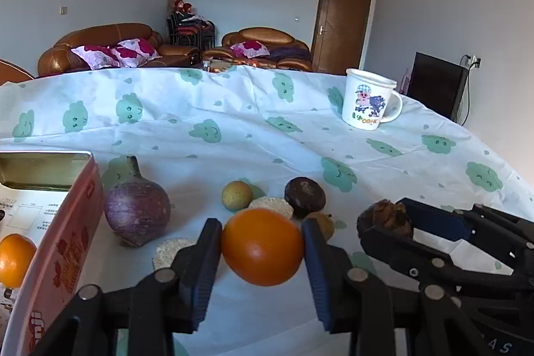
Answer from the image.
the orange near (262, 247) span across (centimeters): 3.7
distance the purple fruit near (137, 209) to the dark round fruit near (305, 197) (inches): 5.4
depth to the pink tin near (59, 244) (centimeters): 11.9
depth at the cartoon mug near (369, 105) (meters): 0.428
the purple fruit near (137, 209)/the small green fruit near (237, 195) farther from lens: small green fruit
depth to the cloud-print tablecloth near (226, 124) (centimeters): 37.7
